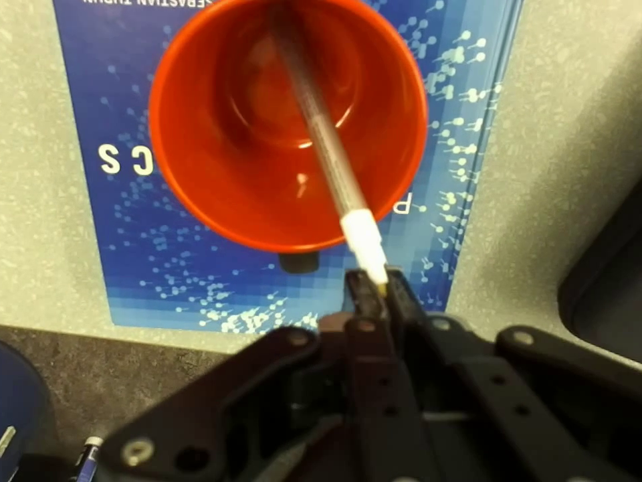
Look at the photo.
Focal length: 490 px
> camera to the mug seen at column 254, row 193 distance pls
8.2in
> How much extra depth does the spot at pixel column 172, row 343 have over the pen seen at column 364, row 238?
7.4in
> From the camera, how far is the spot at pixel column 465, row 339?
5.0in
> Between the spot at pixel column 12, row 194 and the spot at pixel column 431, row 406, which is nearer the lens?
the spot at pixel column 431, row 406
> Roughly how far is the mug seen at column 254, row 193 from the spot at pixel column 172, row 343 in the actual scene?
7.5in
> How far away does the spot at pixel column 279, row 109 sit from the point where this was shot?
9.1in
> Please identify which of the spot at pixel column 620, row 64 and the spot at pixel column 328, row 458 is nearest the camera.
the spot at pixel column 328, row 458
